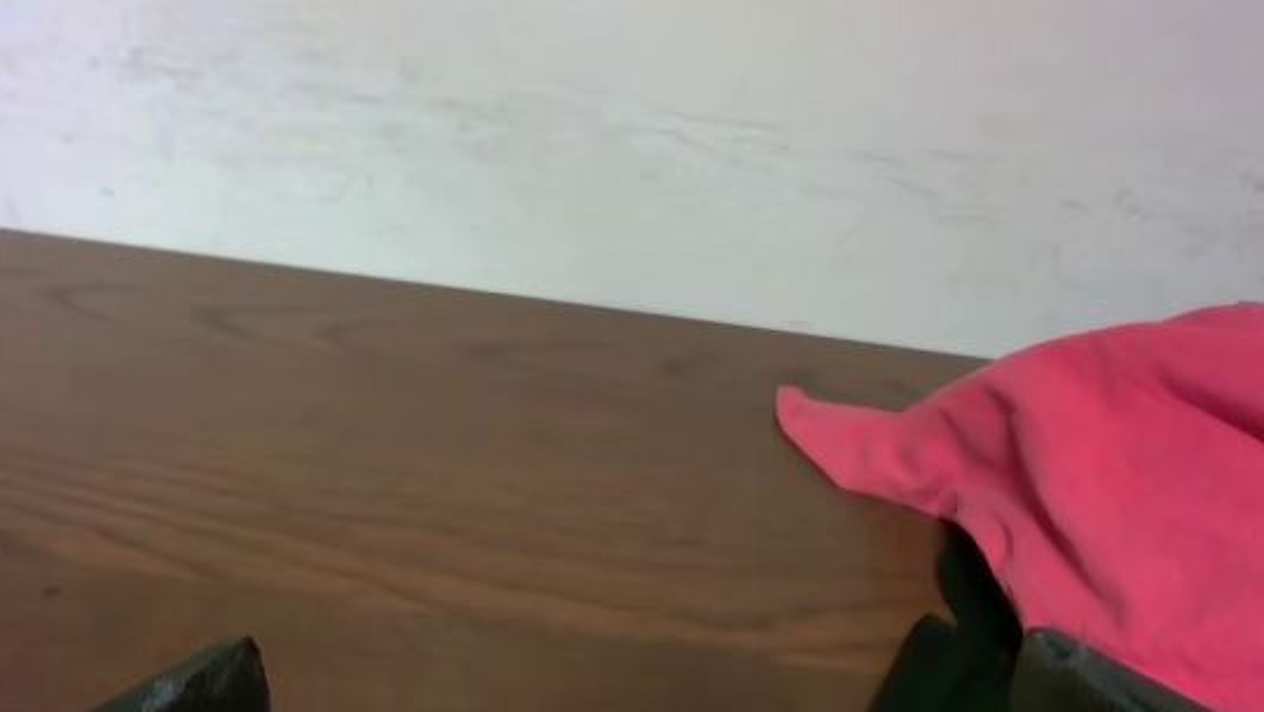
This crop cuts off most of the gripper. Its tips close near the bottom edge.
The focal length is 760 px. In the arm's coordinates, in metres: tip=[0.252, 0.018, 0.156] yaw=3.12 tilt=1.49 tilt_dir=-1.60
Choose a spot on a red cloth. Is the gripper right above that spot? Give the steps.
Red cloth: at (1150, 460)
Where the gripper would land: below the picture
Offset right in the picture ≈ 0.216 m
Offset up in the picture ≈ 0.196 m
Picture right, in the arm's axes = (cos(yaw), sin(yaw)) = (cos(3.12), sin(3.12)) = (-1.000, 0.022)
Picture up, in the arm's axes = (-sin(yaw), cos(yaw)) = (-0.022, -1.000)
Move = offset right × picture right + offset up × picture up = 0.216 × (-1.000, 0.022) + 0.196 × (-0.022, -1.000) = (-0.220, -0.191) m
New position = tip + move = (0.252, 0.018) + (-0.220, -0.191) = (0.032, -0.173) m
Distance to move = √((-0.220)² + (-0.191)²) = 0.291 m
Lined up (within 0.02 m)? 0.291 ≥ 0.02, so no
